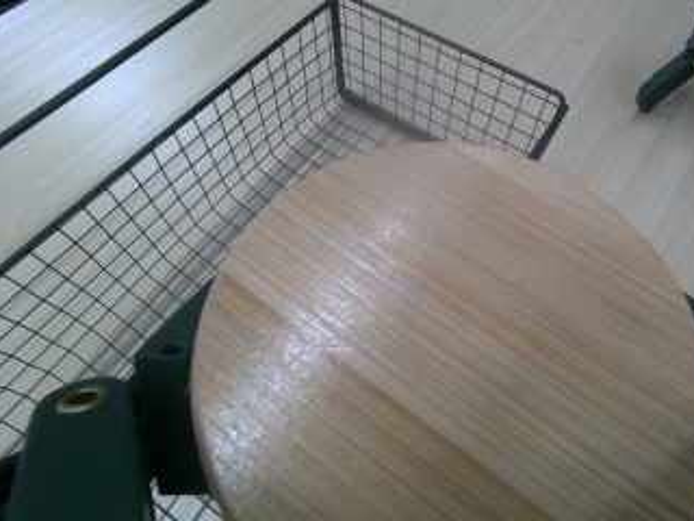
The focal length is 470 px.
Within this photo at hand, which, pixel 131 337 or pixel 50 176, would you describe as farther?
pixel 50 176

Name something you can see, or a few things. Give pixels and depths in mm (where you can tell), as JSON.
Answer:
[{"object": "wire basket", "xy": [142, 250]}, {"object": "round wooden disc", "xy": [456, 335], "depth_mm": 64}]

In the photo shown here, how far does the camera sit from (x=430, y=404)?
0.197ft

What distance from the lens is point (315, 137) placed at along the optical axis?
321mm

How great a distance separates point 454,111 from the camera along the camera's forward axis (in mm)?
327

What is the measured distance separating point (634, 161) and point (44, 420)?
13.59 inches

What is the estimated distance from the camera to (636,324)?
63mm

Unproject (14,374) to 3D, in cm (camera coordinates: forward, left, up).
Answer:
(25.6, 17.1, -5.9)

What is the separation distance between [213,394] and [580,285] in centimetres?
5.3

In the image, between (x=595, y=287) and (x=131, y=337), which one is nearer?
(x=595, y=287)

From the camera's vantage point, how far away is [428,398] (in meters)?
0.060

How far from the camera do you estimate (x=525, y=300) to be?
6.6cm

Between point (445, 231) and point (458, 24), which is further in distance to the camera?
point (458, 24)

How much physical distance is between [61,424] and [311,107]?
0.983 feet

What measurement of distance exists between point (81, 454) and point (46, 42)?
418 millimetres

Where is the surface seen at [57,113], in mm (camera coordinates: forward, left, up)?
(340, 199, 101)

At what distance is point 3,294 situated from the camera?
0.278 metres

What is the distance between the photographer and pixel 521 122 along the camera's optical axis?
0.321m
